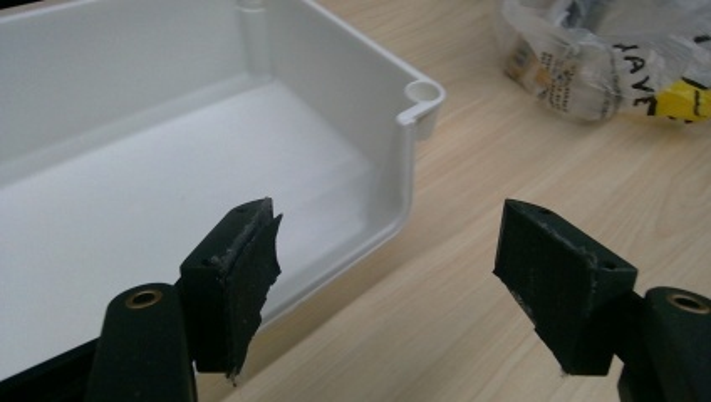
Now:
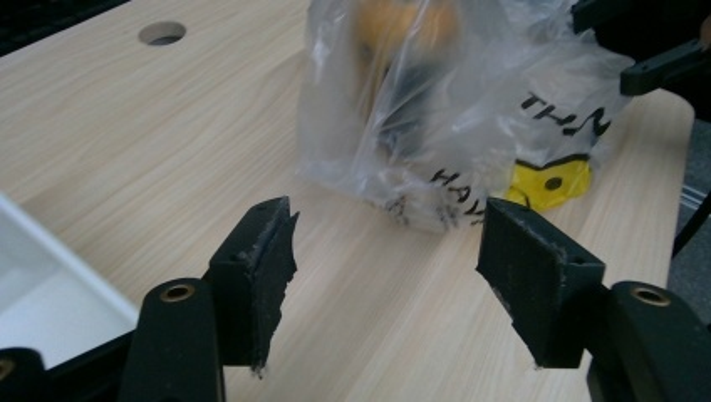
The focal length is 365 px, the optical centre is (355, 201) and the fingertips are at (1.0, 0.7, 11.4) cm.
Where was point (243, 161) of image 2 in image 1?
[417, 48]
